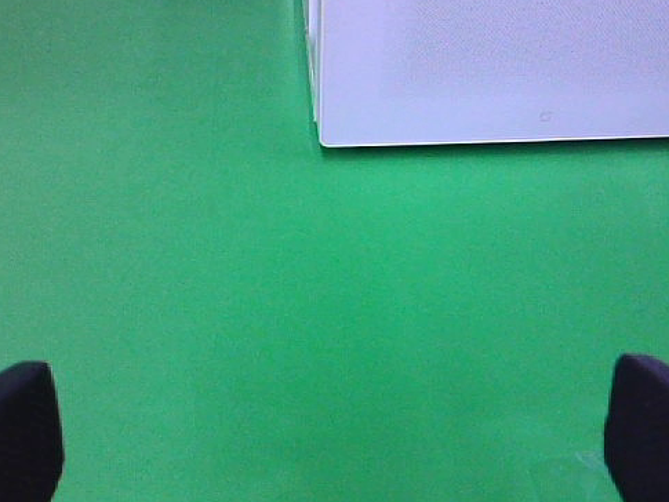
Prompt: The microwave at x=546, y=54 — depth?
Response: 483 mm from the camera.

Prompt: Checking: how far is the point at x=130, y=378 from my camera right now?
Response: The camera is 414 mm from the point at x=130, y=378.

Prompt: Straight-line distance, the microwave at x=546, y=54 to the point at x=471, y=75?
Response: Looks like 54 mm.

Prompt: Can you tell if the point at x=149, y=66 is closer to the camera than the point at x=471, y=75? (Y/N)
Response: N

Prompt: If I'm looking through this camera, how far away is the point at x=328, y=291?
Response: Close to 459 mm.

